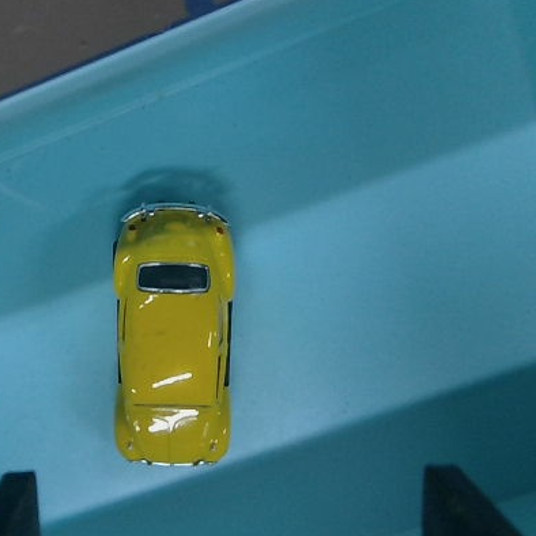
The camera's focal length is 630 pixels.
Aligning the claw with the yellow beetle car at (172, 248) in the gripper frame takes 0.015 m left and 0.055 m up.
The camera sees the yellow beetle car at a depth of 0.221 m.
